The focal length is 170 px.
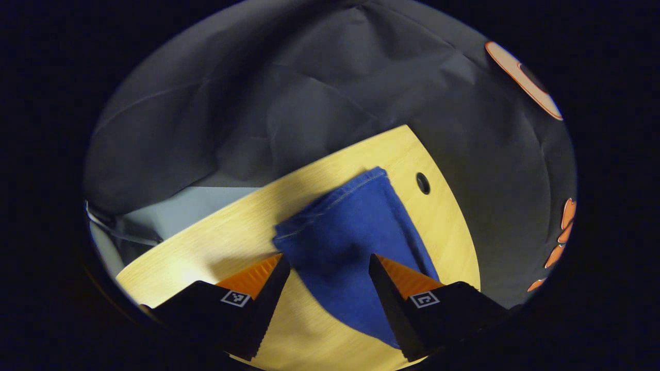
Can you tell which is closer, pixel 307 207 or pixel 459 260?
pixel 307 207

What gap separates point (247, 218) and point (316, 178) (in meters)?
0.110

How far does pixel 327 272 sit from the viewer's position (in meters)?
0.178

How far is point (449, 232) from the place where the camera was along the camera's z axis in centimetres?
34.2

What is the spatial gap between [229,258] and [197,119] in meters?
0.364

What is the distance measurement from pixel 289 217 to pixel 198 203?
783 mm

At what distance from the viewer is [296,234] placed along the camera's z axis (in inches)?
7.16

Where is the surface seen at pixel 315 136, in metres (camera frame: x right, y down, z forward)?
(-0.045, -0.190, 0.503)

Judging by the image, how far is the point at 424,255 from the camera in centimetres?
25.4

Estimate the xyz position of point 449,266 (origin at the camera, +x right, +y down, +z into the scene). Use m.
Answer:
(0.316, 0.234, 0.300)

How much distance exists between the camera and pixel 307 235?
186mm

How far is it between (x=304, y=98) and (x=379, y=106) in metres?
0.218

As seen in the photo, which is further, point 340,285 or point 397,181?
point 397,181

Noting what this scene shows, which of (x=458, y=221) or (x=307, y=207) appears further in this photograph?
(x=458, y=221)

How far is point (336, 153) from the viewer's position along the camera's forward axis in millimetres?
264

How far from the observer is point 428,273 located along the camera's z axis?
24.2 centimetres

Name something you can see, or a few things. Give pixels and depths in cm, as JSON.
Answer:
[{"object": "cuffs", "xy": [332, 204], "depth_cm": 21.4}, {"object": "jeans", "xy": [355, 241], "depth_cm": 20.9}]

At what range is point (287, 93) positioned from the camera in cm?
39.1
